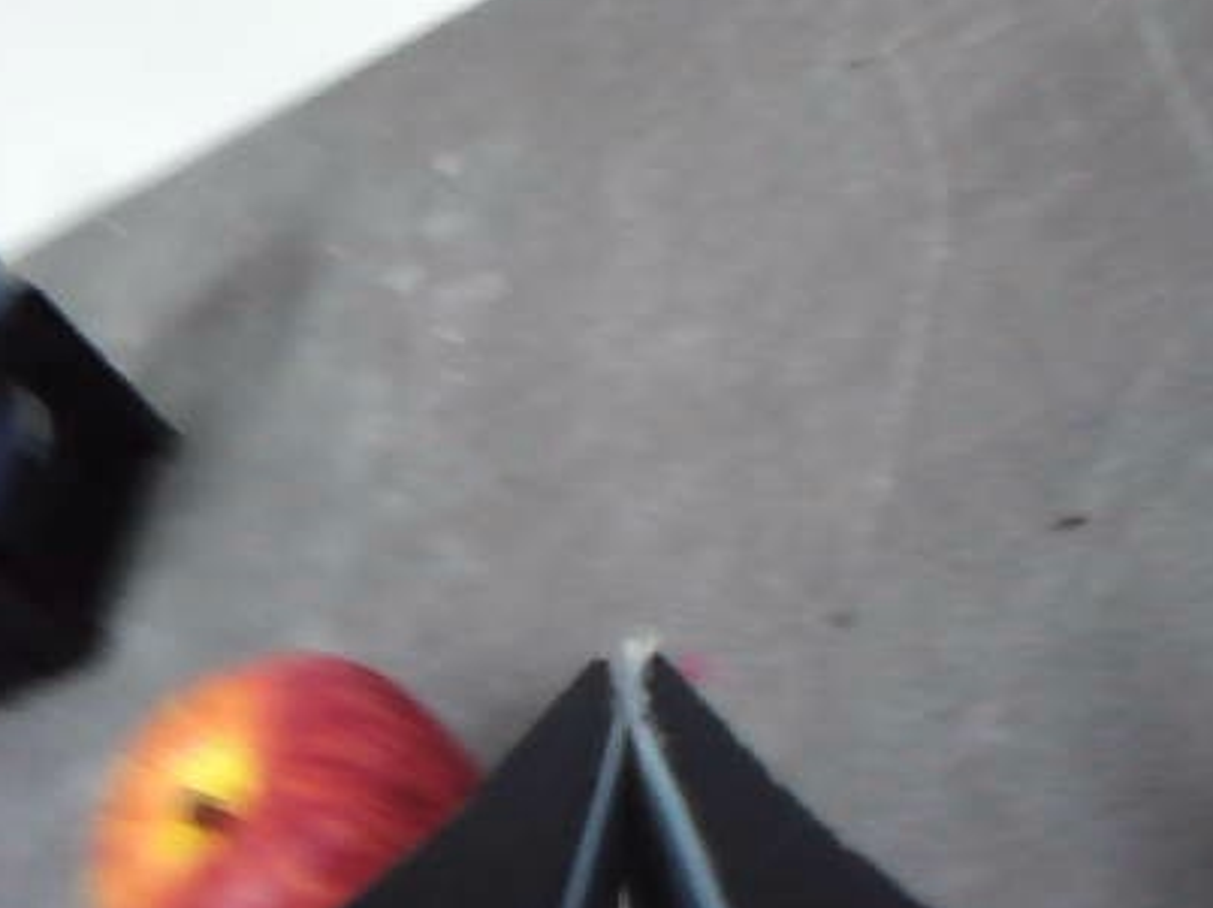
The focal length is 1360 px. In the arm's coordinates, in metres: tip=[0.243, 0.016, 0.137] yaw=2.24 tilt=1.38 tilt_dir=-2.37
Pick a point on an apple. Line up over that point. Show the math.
Apple: pixel (279, 782)
Spot straight below the gripper: below the image
Gap right in the image ≈ -0.094 m
Gap up in the image ≈ 0.065 m
Image right, in the arm's axes = (cos(yaw), sin(yaw)) = (cos(2.24), sin(2.24)) = (-0.620, 0.784)
Image up, in the arm's axes = (-sin(yaw), cos(yaw)) = (-0.784, -0.620)
Move = gap right · image right + gap up · image up = -0.094 · (-0.620, 0.784) + 0.065 · (-0.784, -0.620) = (0.007, -0.114) m
Target = tip + move = (0.243, 0.016) + (0.007, -0.114) = (0.250, -0.098) m
Length of the move = √(0.007² + (-0.114)²) = 0.114 m
Lined up to begin with (within 0.02 m)? 0.114 ≥ 0.02, so no
